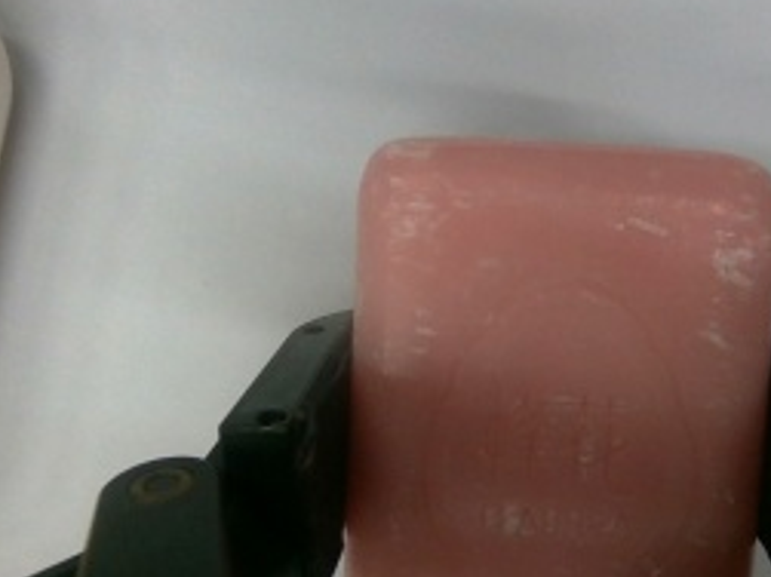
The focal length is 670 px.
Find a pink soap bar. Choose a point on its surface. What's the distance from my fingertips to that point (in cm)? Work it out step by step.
Where the fingertips would meet: at (527, 369), depth ≈ 11.2 cm
Pink soap bar: at (563, 311), depth ≈ 7.0 cm
Forward = object depth - fingertip depth = 7.0 - 11.2 = -4.2 cm
Right of the fingertips ≈ 0.0 cm
Down from the fingertips ≈ -0.9 cm
Total distance = √(forward² + right² + down²) = √((-4.2)² + 0.0² + (-0.9)²) = 4.3 cm
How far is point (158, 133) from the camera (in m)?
0.151
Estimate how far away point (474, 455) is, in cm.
7.0
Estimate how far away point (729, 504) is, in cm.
7.2
